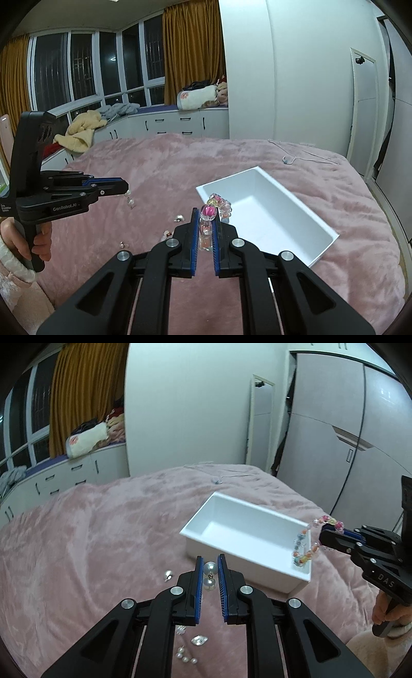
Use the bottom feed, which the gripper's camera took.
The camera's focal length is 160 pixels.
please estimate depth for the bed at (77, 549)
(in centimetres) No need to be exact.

31 centimetres.

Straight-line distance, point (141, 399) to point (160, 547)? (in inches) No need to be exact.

That's roughly 43 inches.

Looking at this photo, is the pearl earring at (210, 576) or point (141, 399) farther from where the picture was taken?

I'd go with point (141, 399).

